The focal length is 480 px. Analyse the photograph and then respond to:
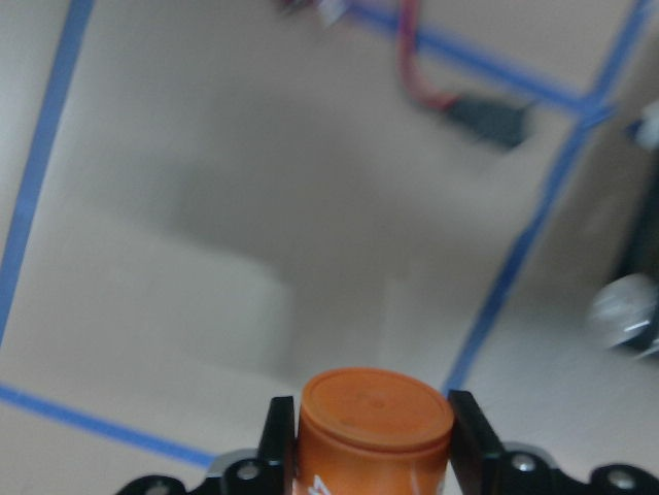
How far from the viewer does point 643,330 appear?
0.593ft

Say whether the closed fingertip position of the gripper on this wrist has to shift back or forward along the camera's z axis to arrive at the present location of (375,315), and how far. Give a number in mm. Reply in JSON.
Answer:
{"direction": "forward", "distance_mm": 92}

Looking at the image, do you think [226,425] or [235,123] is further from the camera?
[226,425]

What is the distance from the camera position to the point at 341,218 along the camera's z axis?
24.0 cm

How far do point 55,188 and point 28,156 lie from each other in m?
0.019

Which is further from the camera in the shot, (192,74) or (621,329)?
(192,74)

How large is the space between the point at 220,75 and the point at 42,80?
84 mm

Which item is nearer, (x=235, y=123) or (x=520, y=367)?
(x=235, y=123)

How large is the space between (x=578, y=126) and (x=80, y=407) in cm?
29.7

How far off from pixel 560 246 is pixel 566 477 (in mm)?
157

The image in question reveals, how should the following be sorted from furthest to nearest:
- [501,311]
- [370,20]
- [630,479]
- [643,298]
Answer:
[501,311], [370,20], [643,298], [630,479]

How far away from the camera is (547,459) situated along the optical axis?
11.5 cm

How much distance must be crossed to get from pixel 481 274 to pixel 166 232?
162 mm

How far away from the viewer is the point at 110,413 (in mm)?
261

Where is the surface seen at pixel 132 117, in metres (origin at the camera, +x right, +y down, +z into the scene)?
(-0.096, -0.063, 0.229)

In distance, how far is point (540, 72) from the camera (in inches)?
8.92

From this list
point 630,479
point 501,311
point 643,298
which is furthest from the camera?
point 501,311

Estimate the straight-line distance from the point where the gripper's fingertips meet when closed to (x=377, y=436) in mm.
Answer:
34

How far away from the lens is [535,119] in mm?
231

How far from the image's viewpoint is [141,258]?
24.3 centimetres

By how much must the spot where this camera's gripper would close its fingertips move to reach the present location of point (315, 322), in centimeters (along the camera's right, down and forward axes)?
(-2.1, -1.9, 9.2)

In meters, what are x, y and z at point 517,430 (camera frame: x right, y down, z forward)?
(0.104, 0.102, 0.268)

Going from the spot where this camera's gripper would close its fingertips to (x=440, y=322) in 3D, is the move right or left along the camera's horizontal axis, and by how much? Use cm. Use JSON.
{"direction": "right", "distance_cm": 4.5}

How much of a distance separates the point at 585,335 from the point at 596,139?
10.2 centimetres

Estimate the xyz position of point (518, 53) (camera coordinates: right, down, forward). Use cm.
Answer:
(8.8, -9.2, 22.5)

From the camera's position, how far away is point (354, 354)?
0.842ft

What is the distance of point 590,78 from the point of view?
0.746ft
